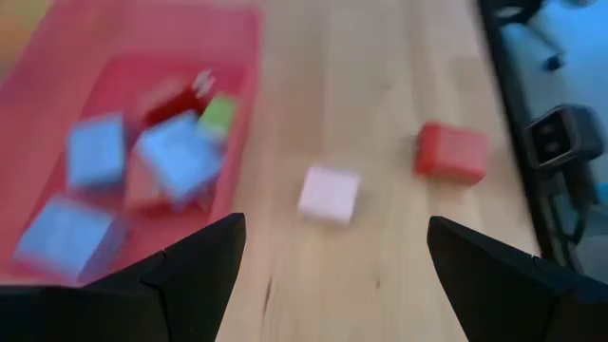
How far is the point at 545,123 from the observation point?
0.908 ft

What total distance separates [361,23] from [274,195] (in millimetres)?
243

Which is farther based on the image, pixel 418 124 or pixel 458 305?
pixel 418 124

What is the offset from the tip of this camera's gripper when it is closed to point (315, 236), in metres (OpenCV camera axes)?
(-0.002, 0.034, 0.153)

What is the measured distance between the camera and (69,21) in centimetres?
28.3

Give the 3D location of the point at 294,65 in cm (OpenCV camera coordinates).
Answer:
(-1.4, -12.0, 34.0)

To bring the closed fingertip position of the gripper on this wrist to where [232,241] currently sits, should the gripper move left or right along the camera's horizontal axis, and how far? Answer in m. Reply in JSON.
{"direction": "left", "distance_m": 0.033}

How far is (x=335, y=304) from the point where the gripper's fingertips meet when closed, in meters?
0.156

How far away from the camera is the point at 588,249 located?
0.265 meters

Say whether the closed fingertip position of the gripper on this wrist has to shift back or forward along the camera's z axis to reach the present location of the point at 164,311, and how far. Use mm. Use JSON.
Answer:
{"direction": "back", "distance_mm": 50}

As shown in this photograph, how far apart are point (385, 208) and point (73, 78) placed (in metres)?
0.328

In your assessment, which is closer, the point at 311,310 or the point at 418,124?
the point at 311,310

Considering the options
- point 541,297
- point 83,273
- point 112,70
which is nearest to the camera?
point 541,297

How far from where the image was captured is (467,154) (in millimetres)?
271

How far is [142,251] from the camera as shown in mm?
252

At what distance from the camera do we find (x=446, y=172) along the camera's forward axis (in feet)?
0.892

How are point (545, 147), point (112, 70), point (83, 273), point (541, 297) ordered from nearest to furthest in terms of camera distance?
point (541, 297) < point (83, 273) < point (545, 147) < point (112, 70)

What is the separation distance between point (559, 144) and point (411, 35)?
198mm

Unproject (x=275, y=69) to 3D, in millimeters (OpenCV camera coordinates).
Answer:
(-35, -114, 336)

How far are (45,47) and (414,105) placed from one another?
34.8 centimetres

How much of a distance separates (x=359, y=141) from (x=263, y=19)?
196mm

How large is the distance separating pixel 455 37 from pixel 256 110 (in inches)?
10.13

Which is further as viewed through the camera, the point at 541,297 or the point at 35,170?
the point at 35,170

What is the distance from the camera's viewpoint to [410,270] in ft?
0.832

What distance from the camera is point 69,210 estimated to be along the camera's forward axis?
236 mm

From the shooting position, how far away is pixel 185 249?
0.076 meters

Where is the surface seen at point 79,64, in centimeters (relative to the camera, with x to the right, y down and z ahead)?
(-22.7, -11.0, 30.4)
